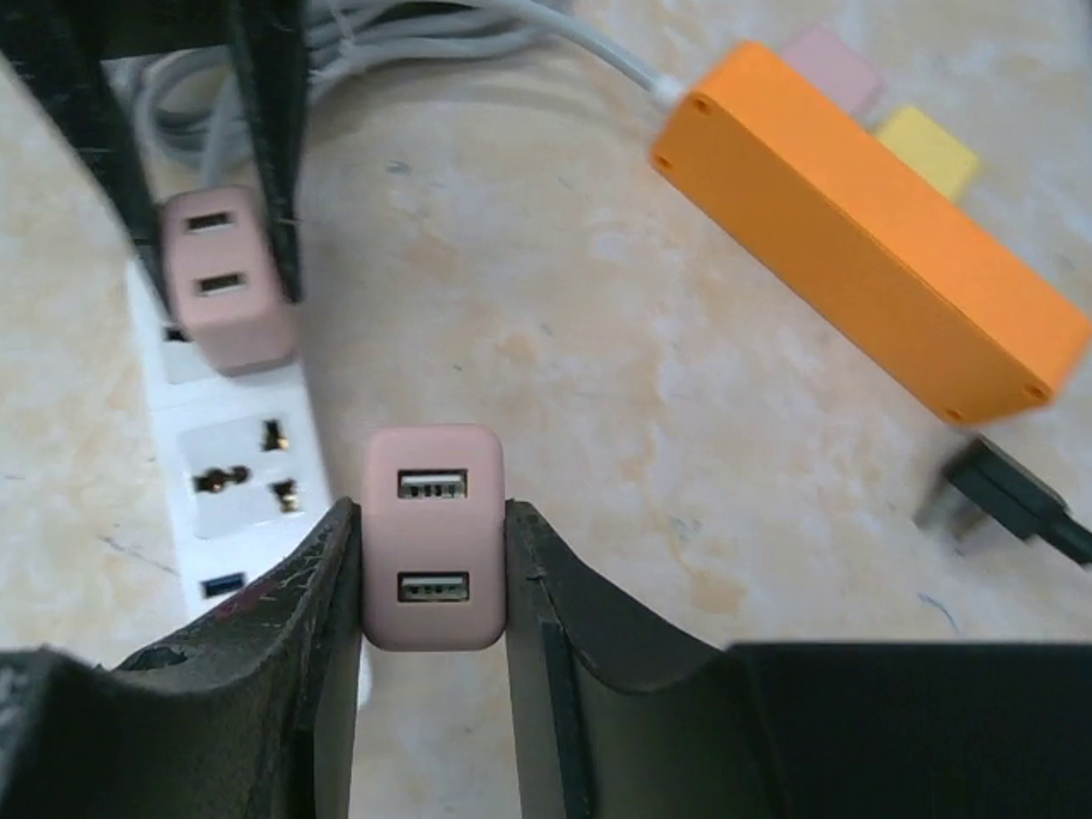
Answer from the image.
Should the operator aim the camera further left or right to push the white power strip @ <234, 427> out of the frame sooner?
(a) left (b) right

b

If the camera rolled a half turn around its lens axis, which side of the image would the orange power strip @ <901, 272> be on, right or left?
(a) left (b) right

a

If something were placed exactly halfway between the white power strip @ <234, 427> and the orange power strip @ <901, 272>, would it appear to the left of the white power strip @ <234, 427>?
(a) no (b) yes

a

